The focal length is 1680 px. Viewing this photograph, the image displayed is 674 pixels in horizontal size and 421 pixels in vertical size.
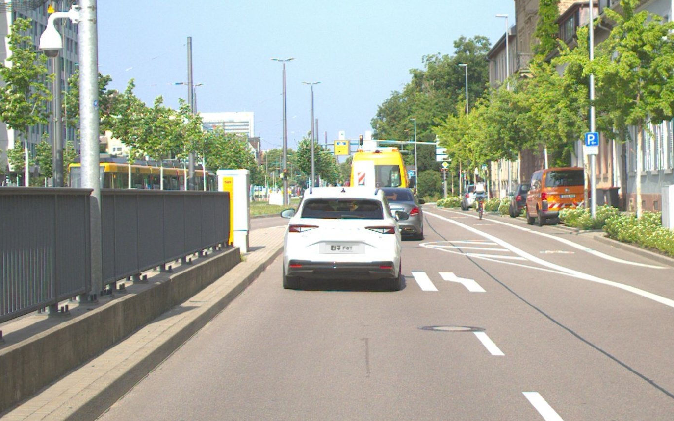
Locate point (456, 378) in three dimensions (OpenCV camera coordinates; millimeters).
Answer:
(1005, 1407, 14112)

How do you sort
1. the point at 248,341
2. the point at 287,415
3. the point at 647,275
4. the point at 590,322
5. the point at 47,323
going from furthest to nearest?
the point at 647,275 → the point at 590,322 → the point at 248,341 → the point at 47,323 → the point at 287,415

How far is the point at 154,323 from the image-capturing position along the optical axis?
16821 millimetres

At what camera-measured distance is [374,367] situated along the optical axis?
49.0 ft

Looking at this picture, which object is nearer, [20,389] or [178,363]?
[20,389]

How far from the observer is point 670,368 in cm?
1524

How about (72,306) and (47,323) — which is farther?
(72,306)

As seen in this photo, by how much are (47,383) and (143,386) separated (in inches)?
65.7

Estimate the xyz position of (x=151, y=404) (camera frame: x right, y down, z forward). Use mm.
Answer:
(-1330, 1378, 12074)

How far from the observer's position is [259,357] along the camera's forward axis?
15.7 meters

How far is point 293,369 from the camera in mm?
14749

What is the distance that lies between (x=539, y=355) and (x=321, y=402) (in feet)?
14.7

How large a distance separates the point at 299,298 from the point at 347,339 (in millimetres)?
6442

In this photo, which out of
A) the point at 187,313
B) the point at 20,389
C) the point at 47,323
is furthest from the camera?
the point at 187,313

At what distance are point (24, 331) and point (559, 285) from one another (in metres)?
16.8

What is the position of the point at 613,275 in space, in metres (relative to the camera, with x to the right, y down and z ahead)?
(5.13, 1.19, 31.03)

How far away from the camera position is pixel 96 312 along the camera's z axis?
46.3 feet

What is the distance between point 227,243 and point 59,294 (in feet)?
48.7

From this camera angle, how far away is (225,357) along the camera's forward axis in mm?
15592

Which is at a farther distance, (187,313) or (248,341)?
(187,313)

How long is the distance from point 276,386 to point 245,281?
476 inches

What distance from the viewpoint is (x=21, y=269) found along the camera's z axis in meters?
11.5

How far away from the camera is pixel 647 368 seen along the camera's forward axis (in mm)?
15284
